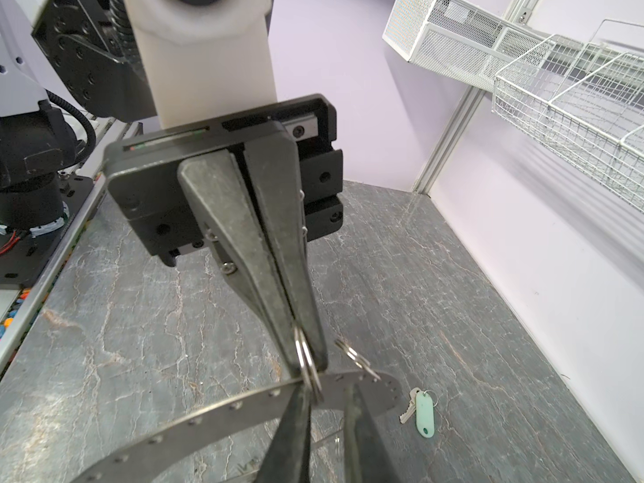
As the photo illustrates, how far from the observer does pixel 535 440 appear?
38.4 centimetres

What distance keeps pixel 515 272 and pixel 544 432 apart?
10.91 inches

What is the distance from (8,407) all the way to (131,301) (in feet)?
0.408

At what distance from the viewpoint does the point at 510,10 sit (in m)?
0.625

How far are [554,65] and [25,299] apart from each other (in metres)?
0.847

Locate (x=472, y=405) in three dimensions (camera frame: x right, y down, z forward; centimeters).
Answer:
(19.8, 20.1, 39.3)

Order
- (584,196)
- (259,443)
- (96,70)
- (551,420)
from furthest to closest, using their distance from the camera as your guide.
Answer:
(584,196) > (551,420) > (259,443) > (96,70)

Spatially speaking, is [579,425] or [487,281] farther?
[487,281]

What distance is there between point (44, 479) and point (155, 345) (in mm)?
119

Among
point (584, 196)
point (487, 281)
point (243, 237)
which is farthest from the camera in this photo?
point (487, 281)

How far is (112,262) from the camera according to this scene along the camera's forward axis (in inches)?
15.13

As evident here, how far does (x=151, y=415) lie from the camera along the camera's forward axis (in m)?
0.283

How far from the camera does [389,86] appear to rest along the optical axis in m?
0.681

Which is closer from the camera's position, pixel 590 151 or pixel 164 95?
pixel 164 95

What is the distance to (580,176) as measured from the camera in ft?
1.665

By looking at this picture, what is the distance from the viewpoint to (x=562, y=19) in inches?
21.42

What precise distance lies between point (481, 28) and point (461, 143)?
0.235 metres

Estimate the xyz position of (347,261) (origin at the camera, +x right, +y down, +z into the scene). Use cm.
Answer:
(4.6, 3.2, 52.5)

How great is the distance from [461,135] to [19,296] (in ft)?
2.862

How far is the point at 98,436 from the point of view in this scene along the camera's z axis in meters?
0.261

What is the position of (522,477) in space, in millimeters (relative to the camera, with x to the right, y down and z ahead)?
(231, 254, 345)

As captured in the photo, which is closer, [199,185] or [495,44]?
[199,185]

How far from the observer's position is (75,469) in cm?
24.3
